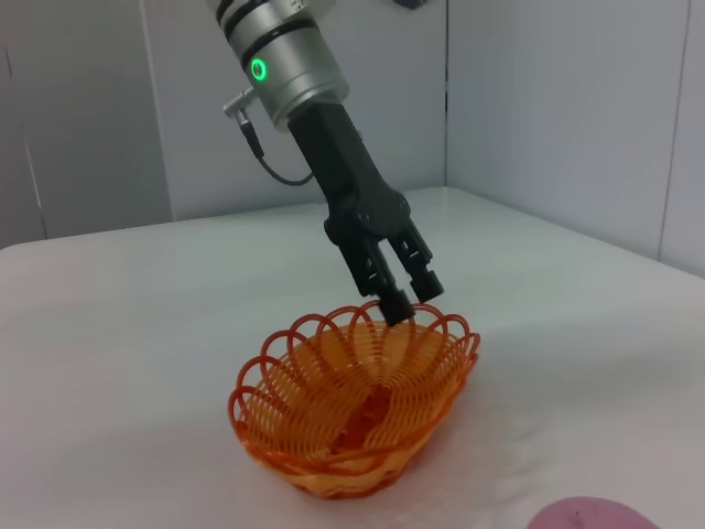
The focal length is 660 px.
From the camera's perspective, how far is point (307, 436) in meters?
0.38

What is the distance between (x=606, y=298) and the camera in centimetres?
56.3

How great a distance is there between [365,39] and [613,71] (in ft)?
1.15

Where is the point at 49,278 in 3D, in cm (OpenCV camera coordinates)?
(-30.9, 1.2, 66.9)

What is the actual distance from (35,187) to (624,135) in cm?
97.4

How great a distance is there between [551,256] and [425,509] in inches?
15.84

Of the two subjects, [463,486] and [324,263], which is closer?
[463,486]

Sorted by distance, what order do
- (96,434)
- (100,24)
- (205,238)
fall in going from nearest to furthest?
1. (96,434)
2. (205,238)
3. (100,24)

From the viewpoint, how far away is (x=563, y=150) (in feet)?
2.48

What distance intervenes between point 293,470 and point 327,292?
0.958 ft

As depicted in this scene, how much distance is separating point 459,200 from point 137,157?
619 millimetres

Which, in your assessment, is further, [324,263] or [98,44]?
[98,44]

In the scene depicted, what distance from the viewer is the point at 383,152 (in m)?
0.95

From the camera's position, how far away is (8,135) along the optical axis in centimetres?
114.3

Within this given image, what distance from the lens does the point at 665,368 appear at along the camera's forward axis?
446 mm

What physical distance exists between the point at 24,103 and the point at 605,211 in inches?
37.23

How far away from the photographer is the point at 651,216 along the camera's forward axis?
0.66 metres

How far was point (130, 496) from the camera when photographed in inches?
13.58

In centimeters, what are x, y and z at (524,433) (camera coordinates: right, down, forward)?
(9.4, 9.5, 38.1)

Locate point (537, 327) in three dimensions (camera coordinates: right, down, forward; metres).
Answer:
(0.136, 0.048, 0.514)

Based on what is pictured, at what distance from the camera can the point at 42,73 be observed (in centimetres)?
111.8

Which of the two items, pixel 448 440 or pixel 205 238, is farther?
pixel 205 238

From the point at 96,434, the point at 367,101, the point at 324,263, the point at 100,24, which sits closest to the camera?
the point at 96,434
